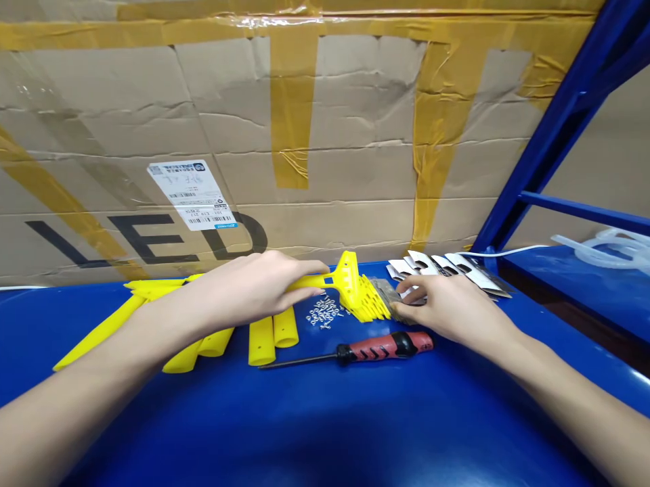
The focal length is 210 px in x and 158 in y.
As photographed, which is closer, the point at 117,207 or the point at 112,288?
the point at 117,207

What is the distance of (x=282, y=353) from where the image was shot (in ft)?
0.814

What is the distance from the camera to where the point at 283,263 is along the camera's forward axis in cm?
19.2

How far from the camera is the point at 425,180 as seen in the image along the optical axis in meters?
0.324

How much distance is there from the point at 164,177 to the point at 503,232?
566 mm

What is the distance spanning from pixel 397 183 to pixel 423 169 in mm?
43

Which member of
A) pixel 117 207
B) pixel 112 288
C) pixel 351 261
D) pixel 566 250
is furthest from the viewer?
pixel 566 250

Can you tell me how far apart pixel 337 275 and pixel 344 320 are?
0.094m

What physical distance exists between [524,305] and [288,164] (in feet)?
1.424

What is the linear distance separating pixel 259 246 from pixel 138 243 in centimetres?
19.7

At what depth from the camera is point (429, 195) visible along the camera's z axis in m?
0.347

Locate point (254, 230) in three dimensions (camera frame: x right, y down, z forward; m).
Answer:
(-0.116, -0.027, 0.357)

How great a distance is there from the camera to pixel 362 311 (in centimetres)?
29.6

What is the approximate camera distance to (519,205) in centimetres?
34.4

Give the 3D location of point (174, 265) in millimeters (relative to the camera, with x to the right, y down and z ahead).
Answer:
(-279, 55, 405)

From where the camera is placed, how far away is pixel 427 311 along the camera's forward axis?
0.753ft

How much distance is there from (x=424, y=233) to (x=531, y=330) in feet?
0.767

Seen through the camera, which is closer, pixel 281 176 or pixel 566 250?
pixel 281 176

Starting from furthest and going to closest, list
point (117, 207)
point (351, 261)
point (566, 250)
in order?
point (566, 250)
point (117, 207)
point (351, 261)

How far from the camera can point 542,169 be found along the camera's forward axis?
1.021ft

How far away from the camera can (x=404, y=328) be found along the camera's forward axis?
28.4cm

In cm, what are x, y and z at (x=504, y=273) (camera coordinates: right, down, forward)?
(36.5, 8.0, 42.2)

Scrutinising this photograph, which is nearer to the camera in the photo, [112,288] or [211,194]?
[211,194]
